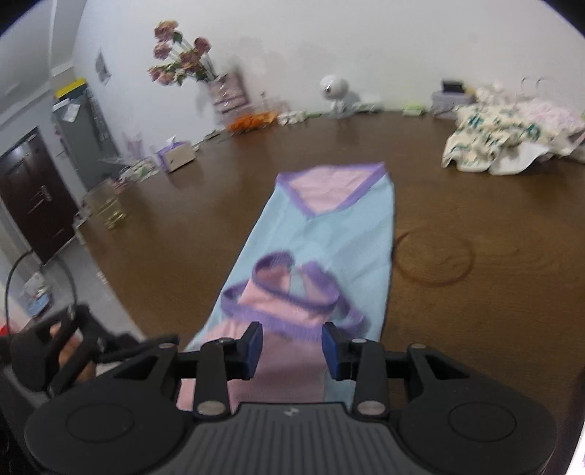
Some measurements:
From the camera, how far is the spot at (79, 127)? 2.1 m, roughly.
Give me the depth of the spot at (189, 215). 0.4 m, roughly.
How far from the camera would you say the spot at (105, 141) is? It's about 2.4 m away.
Which has the lower depth value, the spot at (187, 124) or the spot at (268, 65)? the spot at (268, 65)
Give the depth of the spot at (71, 250) relative to the camera. Roughly 2.9 m from the viewpoint.
Looking at this photo, what's the depth of the spot at (353, 291)? Looks like 0.2 m.
Straight-line distance, the spot at (105, 141) to the spot at (79, 127)? ~0.4 m
How far apart, point to point, are the spot at (268, 65) and the spot at (189, 215)? 0.7 m
